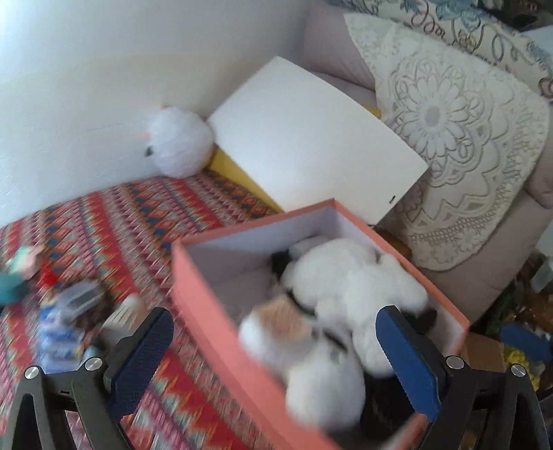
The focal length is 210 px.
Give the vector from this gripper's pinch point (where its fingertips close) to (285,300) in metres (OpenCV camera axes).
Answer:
(0.008, 0.029, 0.079)

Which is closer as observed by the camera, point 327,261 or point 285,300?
point 285,300

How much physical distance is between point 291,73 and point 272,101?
94 mm

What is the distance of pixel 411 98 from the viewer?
0.36m

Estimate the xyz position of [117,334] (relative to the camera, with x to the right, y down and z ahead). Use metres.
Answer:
(-0.190, 0.121, 0.205)

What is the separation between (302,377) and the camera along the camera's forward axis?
0.16 metres

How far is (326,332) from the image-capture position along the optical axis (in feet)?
0.70

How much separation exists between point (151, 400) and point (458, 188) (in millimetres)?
656

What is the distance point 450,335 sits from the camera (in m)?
0.26

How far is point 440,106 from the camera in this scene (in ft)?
1.08

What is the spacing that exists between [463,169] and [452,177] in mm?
34

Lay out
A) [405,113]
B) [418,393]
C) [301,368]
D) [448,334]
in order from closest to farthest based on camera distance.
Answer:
[418,393] → [301,368] → [448,334] → [405,113]

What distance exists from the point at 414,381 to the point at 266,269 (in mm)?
338

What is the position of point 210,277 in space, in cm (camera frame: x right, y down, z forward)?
(-9.6, 6.4, 31.6)

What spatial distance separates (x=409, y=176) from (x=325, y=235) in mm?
224

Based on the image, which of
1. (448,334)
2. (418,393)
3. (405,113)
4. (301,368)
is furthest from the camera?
(405,113)

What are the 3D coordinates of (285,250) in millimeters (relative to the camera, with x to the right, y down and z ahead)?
(14, 31, 400)

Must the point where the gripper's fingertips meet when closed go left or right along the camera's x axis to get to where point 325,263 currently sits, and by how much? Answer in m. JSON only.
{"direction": "right", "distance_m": 0.072}

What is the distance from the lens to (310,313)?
1.020 ft

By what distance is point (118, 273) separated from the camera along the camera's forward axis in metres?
0.28

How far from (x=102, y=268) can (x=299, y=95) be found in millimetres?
515

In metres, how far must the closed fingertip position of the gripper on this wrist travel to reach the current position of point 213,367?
0.18

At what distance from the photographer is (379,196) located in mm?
430

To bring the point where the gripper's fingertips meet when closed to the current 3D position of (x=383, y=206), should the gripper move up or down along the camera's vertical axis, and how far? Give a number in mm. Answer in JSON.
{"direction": "up", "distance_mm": 86}

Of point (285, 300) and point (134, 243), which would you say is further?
point (134, 243)

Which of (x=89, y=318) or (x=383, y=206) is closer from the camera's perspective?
(x=89, y=318)

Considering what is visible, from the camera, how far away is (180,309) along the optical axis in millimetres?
275
